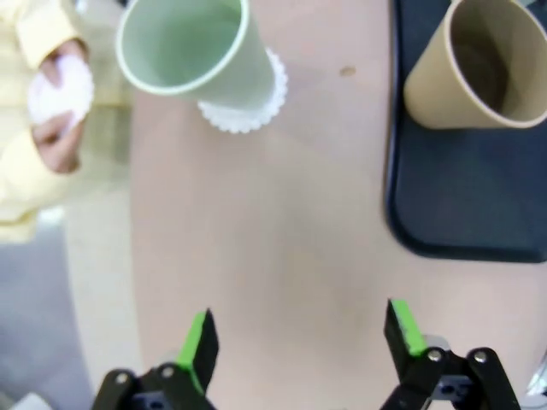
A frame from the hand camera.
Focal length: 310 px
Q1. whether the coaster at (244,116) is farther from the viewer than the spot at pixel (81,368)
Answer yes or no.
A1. No.

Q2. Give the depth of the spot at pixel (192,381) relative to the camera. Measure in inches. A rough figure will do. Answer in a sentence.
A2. The spot at pixel (192,381) has a depth from the camera of 3in.

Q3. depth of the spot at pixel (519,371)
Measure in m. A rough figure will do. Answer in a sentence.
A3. In this image, the depth of the spot at pixel (519,371) is roughly 0.31m.

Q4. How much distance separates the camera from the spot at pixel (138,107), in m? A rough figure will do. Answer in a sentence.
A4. The z-distance from the camera to the spot at pixel (138,107) is 0.33m.

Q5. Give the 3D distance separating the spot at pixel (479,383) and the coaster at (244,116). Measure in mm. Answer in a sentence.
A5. Going straight from the spot at pixel (479,383) to the coaster at (244,116) covers 297mm.

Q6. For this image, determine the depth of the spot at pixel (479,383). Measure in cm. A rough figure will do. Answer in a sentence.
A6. In this image, the depth of the spot at pixel (479,383) is roughly 7cm.

